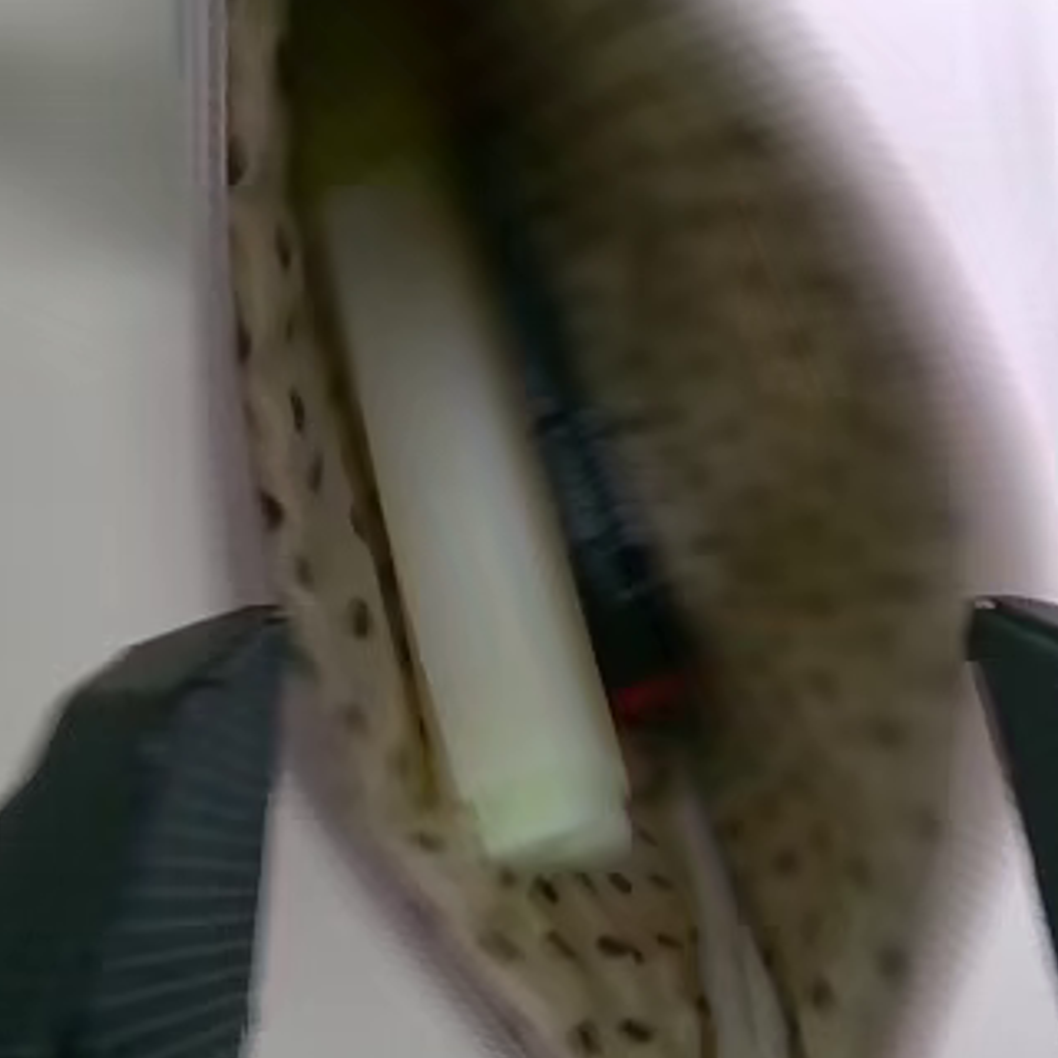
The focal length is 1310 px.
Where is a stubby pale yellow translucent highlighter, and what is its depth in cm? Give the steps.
Position in the image: (530, 752)
Opposite edges: (369, 441), (519, 400)
Size in the image = √((519 − 369)² + (441 − 400)²) = 156 px
True size ≈ 2.4 cm
Distance from the camera = focal length × true size / size in the image = 1310 × 2.4 / 156 = 20.2 cm
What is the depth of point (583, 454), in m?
0.204
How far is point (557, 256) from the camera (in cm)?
18.8
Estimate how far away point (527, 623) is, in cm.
19.4
